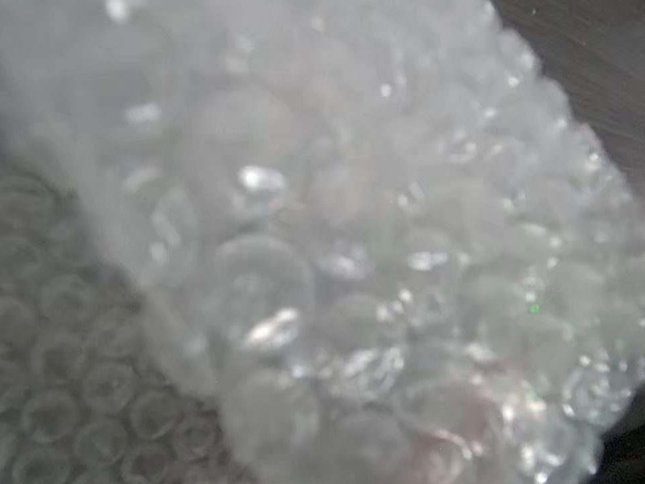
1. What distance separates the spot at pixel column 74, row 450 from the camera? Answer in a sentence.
From where the picture was taken, the spot at pixel column 74, row 450 is about 9.4 centimetres away.
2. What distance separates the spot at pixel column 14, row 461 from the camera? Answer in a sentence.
From where the picture was taken, the spot at pixel column 14, row 461 is about 8.9 centimetres away.
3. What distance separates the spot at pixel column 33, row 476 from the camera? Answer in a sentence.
From where the picture was taken, the spot at pixel column 33, row 476 is about 9.0 centimetres away.
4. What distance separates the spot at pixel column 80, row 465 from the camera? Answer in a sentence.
From where the picture was taken, the spot at pixel column 80, row 465 is about 9.5 centimetres away.
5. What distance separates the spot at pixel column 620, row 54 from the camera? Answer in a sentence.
From where the picture was taken, the spot at pixel column 620, row 54 is about 19.7 centimetres away.
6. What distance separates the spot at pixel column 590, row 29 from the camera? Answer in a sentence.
From where the picture was taken, the spot at pixel column 590, row 29 is about 18.3 centimetres away.
